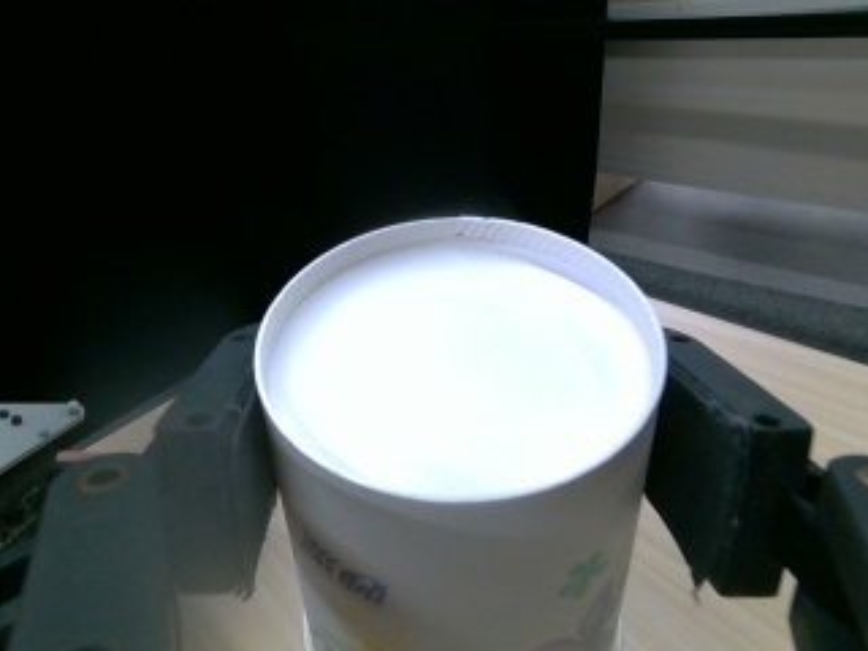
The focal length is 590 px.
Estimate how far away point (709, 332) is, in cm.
49.0
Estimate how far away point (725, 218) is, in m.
1.899
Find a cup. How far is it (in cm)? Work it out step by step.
Position in the image: (465, 408)
Edge pixels: (269, 434), (652, 434)
Size in pixels = 652 − 269 = 383 px
Actual size ≈ 4.7 cm
Depth = focal length × actual size ÷ size in pixels = 590 × 4.7 ÷ 383 = 7.2 cm
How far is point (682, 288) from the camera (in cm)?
178.0
